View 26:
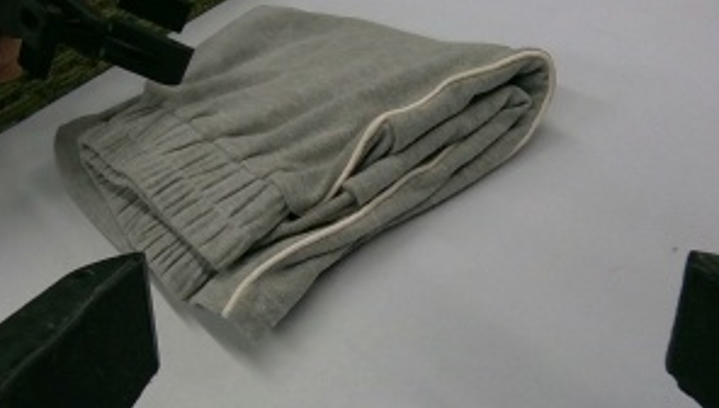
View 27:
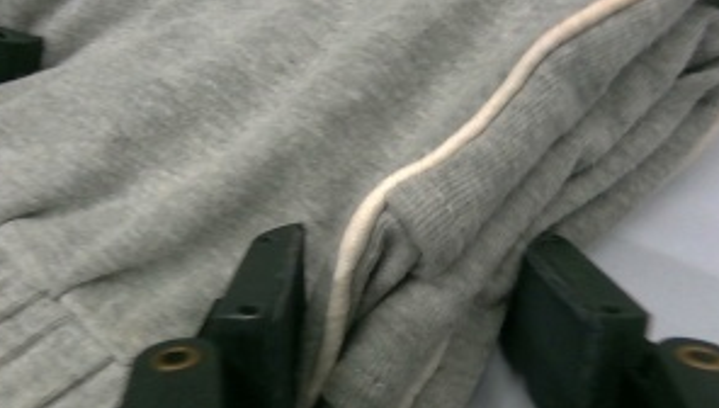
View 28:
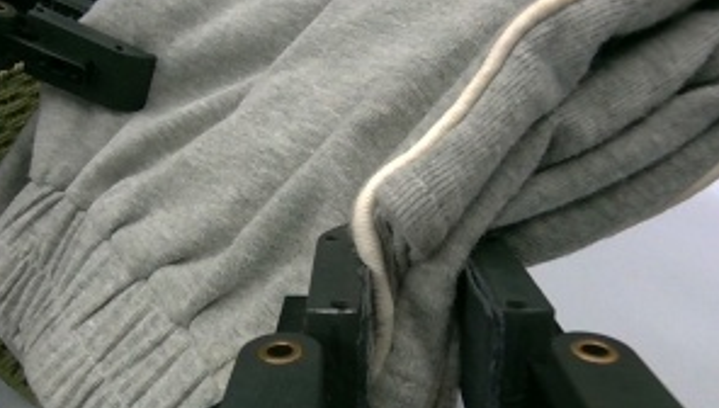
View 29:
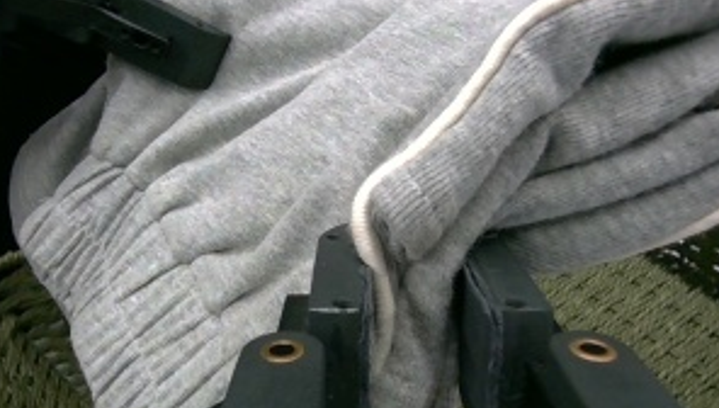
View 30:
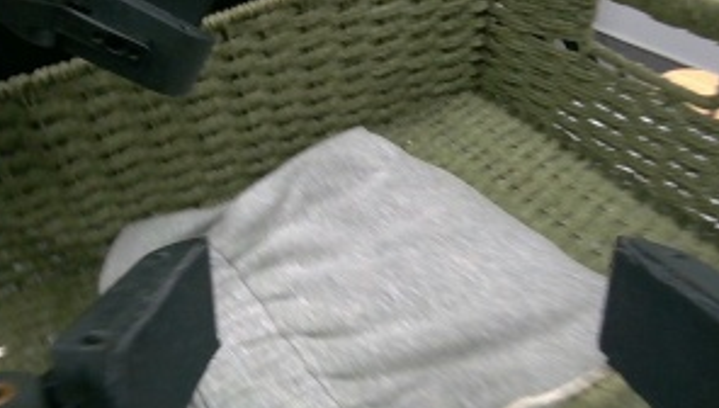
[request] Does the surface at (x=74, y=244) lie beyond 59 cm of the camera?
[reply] No.
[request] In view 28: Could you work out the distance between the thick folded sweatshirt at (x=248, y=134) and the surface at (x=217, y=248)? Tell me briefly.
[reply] It comes to 3.2 cm.
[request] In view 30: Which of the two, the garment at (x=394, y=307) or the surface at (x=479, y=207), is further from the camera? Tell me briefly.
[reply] The surface at (x=479, y=207) is more distant.
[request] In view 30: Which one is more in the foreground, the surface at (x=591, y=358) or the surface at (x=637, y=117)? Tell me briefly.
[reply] The surface at (x=591, y=358) is nearer.
